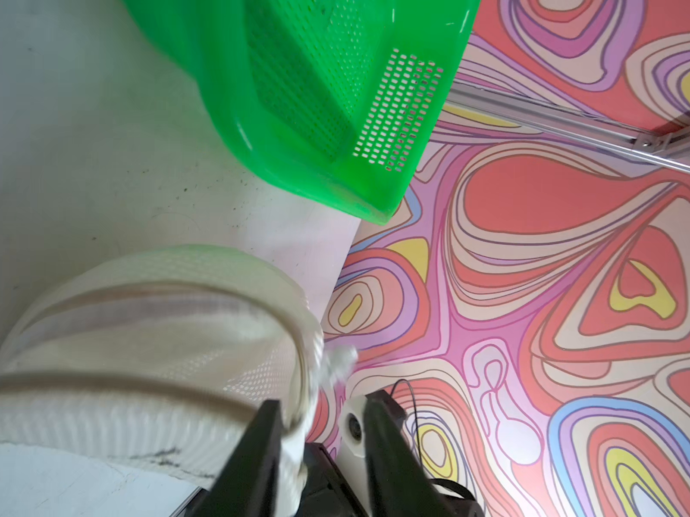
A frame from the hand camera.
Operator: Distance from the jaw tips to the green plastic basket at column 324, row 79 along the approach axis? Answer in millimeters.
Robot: 270 mm.
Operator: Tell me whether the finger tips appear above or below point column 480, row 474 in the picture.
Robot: Above.
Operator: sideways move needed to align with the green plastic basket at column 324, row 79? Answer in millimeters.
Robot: Right: 3 mm.
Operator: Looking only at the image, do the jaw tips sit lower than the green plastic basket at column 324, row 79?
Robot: Yes.
